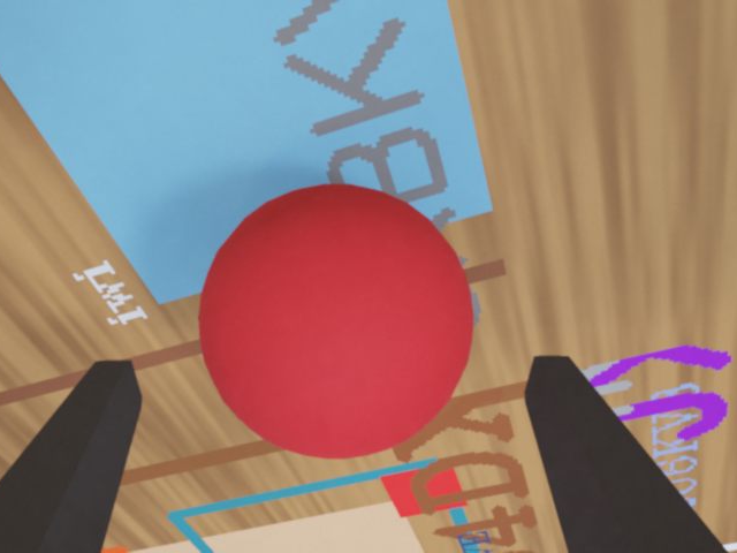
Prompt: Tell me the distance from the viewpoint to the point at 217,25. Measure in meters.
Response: About 0.08 meters.

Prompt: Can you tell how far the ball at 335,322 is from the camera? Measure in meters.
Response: About 0.07 meters from the camera.

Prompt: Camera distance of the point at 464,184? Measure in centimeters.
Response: Its depth is about 10 centimeters.

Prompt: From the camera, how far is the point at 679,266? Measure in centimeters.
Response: I'd say 11 centimeters.

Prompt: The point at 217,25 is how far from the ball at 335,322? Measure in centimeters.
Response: The distance is about 5 centimeters.

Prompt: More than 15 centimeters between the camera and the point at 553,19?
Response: no

